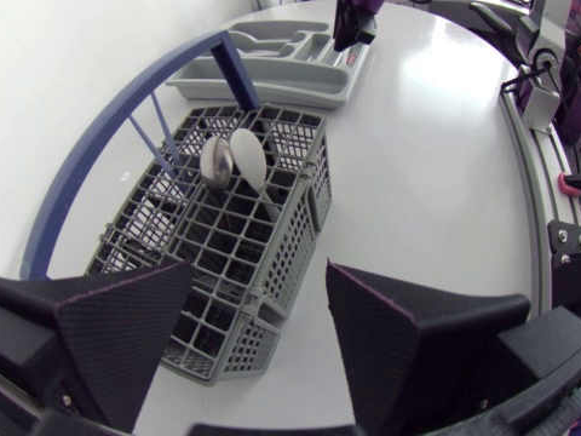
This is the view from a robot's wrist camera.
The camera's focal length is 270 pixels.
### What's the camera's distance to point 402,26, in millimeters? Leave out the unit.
528

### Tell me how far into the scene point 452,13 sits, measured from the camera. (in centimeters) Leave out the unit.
106.9

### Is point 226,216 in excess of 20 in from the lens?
no

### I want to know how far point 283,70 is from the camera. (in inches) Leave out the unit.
17.0

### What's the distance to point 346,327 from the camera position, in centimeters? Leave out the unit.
8.3

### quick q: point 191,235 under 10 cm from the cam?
no

